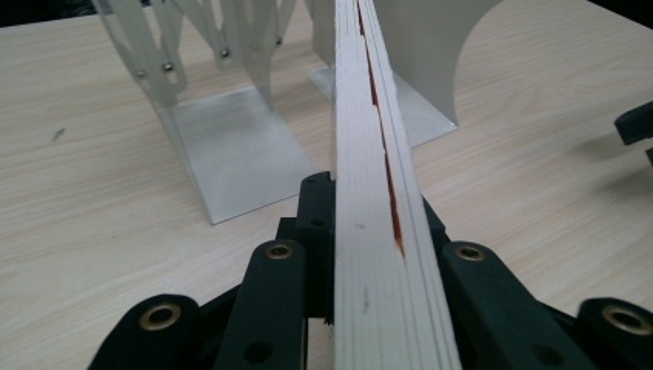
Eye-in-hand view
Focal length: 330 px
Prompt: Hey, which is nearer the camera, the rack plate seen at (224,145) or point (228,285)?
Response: Going with point (228,285).

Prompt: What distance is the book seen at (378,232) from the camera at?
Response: Depth: 7.3 centimetres.

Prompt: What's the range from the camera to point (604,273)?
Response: Roughly 21.0 centimetres.

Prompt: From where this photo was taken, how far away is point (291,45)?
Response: 37.8 centimetres or so.

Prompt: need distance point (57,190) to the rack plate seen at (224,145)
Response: Close to 12.0 centimetres.

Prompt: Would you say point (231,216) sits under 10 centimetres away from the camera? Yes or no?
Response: no

